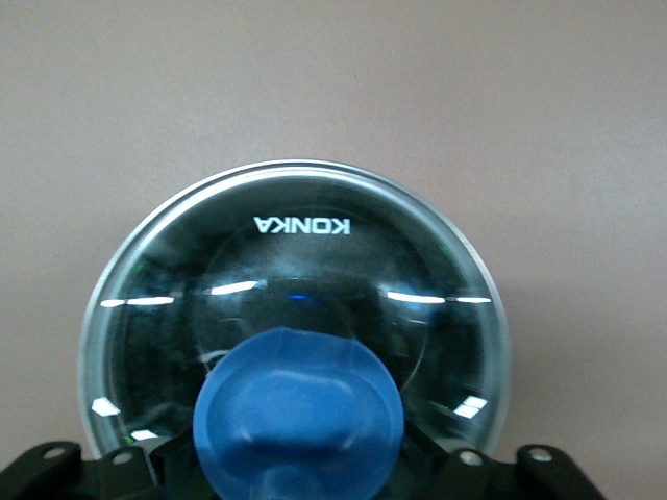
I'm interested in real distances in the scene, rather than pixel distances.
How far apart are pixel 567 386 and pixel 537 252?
3.76 inches

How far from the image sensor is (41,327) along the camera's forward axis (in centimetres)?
25.9

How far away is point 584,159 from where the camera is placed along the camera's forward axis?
10.49 inches

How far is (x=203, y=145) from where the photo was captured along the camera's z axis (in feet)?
0.841

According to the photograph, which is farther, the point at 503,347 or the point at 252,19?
the point at 252,19

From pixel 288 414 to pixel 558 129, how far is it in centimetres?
25.0

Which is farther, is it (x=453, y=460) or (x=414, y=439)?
(x=414, y=439)

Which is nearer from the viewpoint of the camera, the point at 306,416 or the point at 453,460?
the point at 453,460

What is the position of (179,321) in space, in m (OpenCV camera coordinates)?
(-0.068, 0.029, 0.174)

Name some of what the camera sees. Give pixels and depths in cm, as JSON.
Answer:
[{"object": "blue knob", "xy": [298, 411], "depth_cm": 12.8}]

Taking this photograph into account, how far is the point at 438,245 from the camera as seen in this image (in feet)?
0.569

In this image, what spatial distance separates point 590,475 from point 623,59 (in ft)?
0.928

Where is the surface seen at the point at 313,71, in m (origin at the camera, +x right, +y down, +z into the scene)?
(-0.015, -0.117, 0.256)

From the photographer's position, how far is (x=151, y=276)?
167 mm

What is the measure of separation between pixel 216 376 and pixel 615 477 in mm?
302

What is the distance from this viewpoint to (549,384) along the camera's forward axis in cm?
27.4

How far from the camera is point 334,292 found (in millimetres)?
178

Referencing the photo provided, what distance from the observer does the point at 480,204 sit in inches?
10.45
